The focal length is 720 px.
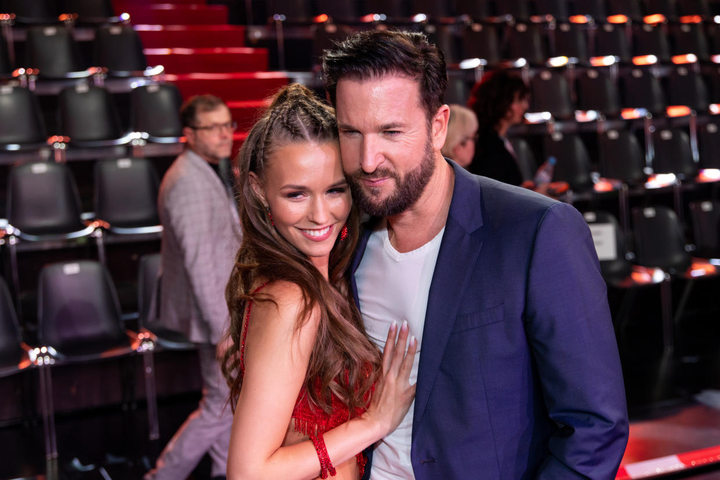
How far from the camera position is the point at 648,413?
150 inches

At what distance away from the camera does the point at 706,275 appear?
4.98 metres

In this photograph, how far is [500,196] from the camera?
1.40m

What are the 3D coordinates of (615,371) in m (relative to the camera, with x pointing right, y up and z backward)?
(0.45, -0.23, -1.26)

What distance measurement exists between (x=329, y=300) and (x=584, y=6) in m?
6.86

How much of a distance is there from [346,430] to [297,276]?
332 millimetres

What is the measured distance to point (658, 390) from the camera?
412cm

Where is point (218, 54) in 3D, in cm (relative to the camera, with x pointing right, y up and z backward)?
(-117, 153, -590)

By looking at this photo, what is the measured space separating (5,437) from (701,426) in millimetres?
3601

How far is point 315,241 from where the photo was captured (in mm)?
1498

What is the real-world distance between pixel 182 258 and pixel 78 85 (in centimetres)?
233

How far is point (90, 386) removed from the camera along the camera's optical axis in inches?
163

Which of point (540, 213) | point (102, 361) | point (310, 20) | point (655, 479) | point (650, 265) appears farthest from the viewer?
point (310, 20)

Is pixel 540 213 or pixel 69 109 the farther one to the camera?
pixel 69 109

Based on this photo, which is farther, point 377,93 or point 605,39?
point 605,39

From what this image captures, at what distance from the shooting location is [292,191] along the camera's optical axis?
146cm

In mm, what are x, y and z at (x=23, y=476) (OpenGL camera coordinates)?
(-1586, -1113, -3381)

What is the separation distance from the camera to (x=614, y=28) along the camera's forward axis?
6934 millimetres

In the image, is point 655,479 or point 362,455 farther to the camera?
point 655,479

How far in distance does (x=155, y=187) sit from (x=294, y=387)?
338 centimetres

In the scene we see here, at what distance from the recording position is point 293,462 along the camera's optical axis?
1.36 m

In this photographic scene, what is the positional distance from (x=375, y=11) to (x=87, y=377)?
13.3ft

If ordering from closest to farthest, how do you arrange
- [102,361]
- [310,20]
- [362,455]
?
[362,455]
[102,361]
[310,20]
